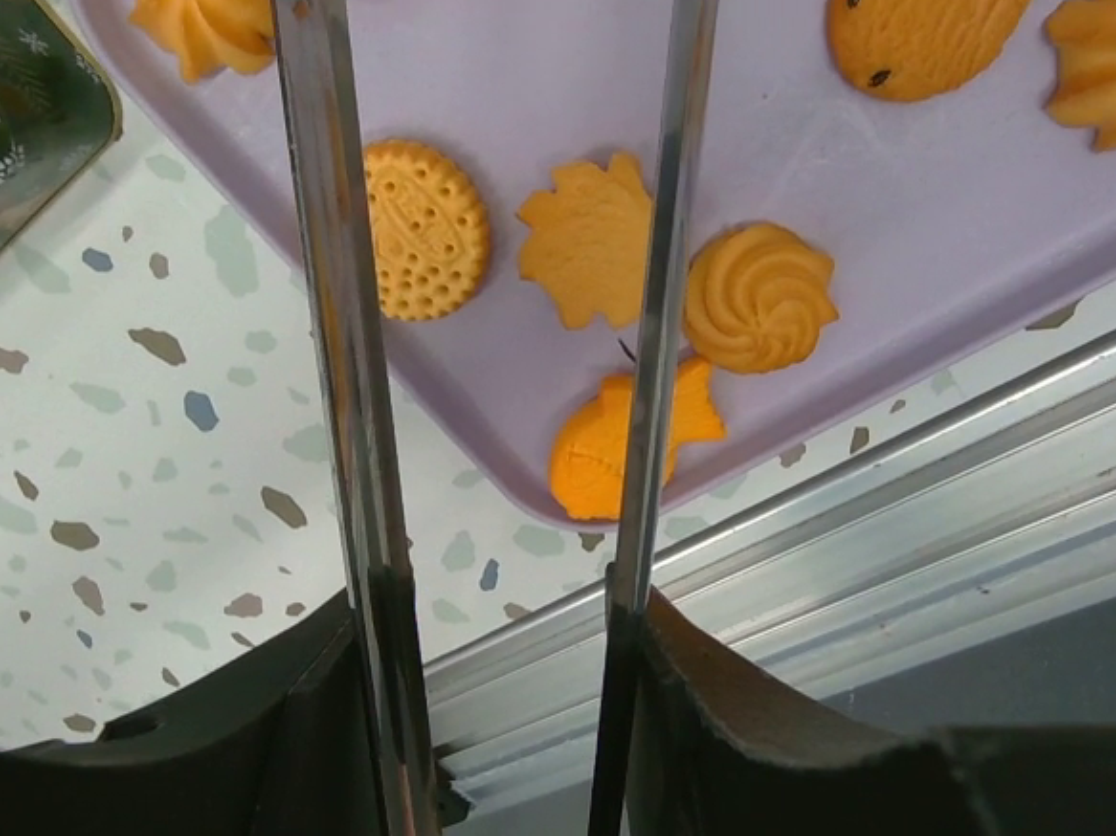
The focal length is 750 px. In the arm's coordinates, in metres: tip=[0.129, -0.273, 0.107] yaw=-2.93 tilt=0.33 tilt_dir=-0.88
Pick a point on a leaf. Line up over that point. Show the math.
Leaf: pixel (588, 240)
Where the gripper would land: (565, 375)
Gap right in the image ≈ 0.007 m
Gap up in the image ≈ 0.046 m
Image right, in the arm's axes = (cos(yaw), sin(yaw)) = (cos(-2.93), sin(-2.93)) = (-0.978, -0.210)
Image up, in the arm's axes = (-sin(yaw), cos(yaw)) = (0.210, -0.978)
Move = gap right × image right + gap up × image up = 0.007 × (-0.978, -0.210) + 0.046 × (0.210, -0.978) = (0.003, -0.046) m
New position = tip + move = (0.129, -0.273) + (0.003, -0.046) = (0.132, -0.319) m
Length of the move = √(0.003² + (-0.046)²) = 0.046 m
Lined up before the move (within 0.02 m)? 0.046 ≥ 0.02, so no
